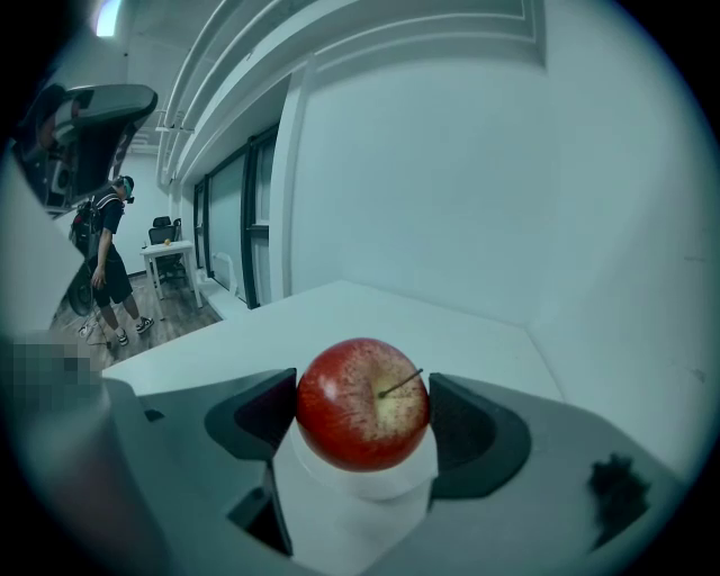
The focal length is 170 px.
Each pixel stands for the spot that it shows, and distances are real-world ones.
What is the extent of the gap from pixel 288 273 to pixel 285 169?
48.2 cm

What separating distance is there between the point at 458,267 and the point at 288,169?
0.769 m

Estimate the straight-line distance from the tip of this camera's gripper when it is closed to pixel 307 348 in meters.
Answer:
0.178

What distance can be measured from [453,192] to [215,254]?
312.6cm

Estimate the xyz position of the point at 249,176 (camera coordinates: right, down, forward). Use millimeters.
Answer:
(-1044, -1029, 1228)

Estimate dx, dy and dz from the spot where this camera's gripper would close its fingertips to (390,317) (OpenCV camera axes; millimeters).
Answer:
(73, 17, 277)

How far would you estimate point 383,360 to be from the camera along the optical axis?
0.247ft

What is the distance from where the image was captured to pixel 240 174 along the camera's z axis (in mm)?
1415

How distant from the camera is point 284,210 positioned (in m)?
0.679

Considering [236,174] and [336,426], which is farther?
[236,174]

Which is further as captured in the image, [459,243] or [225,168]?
[225,168]

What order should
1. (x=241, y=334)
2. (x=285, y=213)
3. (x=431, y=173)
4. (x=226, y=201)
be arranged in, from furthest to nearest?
(x=226, y=201)
(x=285, y=213)
(x=431, y=173)
(x=241, y=334)

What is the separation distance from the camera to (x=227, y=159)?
1.471m

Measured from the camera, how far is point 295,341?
0.269 meters

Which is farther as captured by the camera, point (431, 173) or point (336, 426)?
point (431, 173)

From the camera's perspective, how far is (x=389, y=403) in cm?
6.4

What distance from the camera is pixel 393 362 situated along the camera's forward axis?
0.251 ft

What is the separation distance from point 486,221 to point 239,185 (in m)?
2.213

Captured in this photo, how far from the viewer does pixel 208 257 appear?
7.821 ft

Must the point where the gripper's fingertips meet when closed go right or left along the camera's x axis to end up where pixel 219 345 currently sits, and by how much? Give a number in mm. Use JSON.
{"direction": "left", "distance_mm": 224}

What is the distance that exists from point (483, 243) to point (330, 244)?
504mm

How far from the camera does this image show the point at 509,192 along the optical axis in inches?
12.43

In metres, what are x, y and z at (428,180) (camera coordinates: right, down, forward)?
(0.183, -0.299, 0.411)

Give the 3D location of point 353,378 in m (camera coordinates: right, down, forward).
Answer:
(-0.004, 0.038, 0.066)

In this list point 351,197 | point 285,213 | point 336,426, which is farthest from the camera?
point 285,213

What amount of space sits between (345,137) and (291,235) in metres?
0.465

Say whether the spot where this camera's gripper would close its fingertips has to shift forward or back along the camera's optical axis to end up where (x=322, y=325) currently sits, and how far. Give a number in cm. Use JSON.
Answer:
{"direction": "forward", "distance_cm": 21.7}
